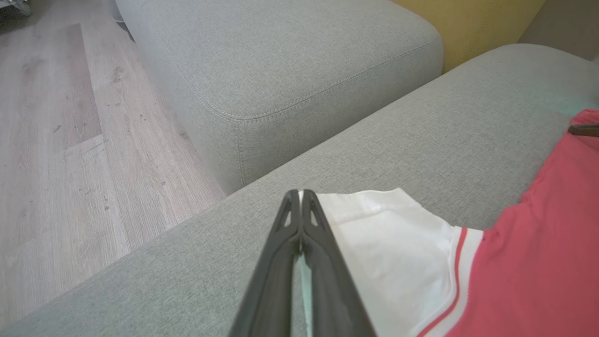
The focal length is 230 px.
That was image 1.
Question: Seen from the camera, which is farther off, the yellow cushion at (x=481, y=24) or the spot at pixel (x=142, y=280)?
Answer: That would be the yellow cushion at (x=481, y=24).

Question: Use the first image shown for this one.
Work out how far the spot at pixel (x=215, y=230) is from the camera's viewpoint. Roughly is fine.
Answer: Approximately 20 cm.

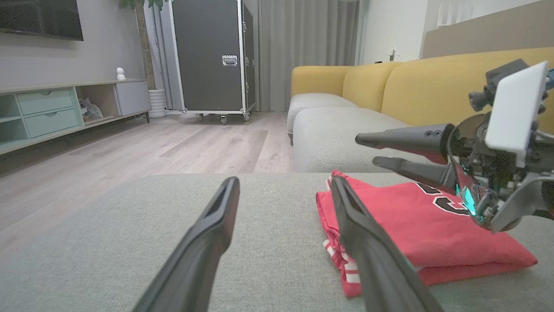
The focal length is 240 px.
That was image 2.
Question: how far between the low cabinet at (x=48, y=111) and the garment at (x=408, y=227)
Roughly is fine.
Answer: approx 223 cm

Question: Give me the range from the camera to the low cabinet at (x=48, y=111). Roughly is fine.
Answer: Depth: 161 cm.

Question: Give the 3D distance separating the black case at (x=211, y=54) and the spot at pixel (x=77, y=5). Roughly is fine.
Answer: Best guess: 128 cm.

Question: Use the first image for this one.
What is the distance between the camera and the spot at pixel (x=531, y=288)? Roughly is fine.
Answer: 14 cm from the camera.

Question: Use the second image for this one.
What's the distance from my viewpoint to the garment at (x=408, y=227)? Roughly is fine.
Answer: Looks like 24 cm.

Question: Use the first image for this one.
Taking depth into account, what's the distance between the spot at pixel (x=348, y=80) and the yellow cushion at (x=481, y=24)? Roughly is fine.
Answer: Best guess: 38 cm.

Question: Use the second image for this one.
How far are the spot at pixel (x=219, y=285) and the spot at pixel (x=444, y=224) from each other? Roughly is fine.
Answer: Looks like 24 cm.

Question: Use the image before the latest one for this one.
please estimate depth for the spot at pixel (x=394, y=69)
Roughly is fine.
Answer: Maybe 43 cm.

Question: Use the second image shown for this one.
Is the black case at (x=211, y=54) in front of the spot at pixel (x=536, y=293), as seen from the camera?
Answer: No.

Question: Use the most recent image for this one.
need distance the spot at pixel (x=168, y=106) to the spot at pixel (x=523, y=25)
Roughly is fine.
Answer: It's about 377 cm.

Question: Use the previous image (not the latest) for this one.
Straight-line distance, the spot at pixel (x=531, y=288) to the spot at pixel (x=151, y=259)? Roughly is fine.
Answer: approx 29 cm

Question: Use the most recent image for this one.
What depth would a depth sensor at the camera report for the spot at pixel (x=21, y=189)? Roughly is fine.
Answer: Roughly 121 cm.

